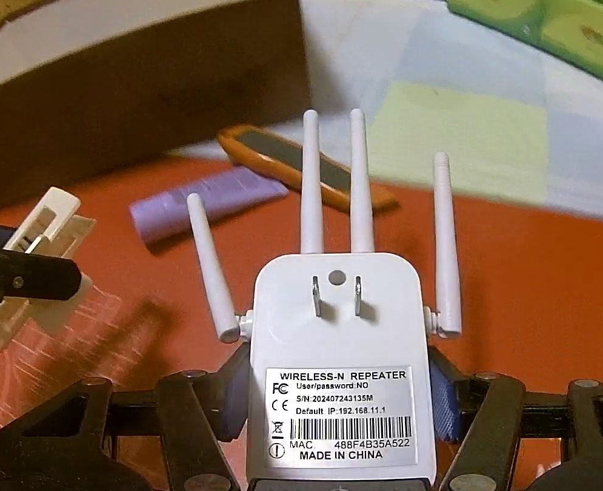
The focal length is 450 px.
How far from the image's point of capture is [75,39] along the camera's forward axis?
48.7 cm

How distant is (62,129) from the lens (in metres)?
0.331

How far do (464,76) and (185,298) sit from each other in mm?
325

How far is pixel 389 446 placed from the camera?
109 mm

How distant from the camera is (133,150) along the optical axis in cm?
36.8

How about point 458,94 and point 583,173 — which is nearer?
point 583,173

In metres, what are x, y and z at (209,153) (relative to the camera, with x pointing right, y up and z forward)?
(-0.077, 0.077, 0.371)

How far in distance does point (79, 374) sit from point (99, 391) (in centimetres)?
20.5

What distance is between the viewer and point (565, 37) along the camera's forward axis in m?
0.378

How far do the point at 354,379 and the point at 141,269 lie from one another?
0.224m

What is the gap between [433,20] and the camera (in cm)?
47.8

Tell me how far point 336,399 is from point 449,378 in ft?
0.104

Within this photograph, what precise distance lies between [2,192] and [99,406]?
1.249 feet

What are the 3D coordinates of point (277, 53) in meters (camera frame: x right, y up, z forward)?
(-0.020, 0.148, 0.329)

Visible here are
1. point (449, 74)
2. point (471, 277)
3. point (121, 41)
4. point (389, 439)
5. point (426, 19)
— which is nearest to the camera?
point (389, 439)

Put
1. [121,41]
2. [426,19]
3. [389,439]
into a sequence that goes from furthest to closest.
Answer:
[426,19]
[121,41]
[389,439]

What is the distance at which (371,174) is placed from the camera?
328mm

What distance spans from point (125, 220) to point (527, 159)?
318mm

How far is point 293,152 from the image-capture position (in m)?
0.328

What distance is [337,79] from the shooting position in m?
0.415

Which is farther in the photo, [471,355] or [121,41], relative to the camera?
[121,41]

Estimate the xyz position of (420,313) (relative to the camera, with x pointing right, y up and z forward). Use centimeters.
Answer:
(3.5, -2.0, 12.8)

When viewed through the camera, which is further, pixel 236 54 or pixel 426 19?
pixel 426 19
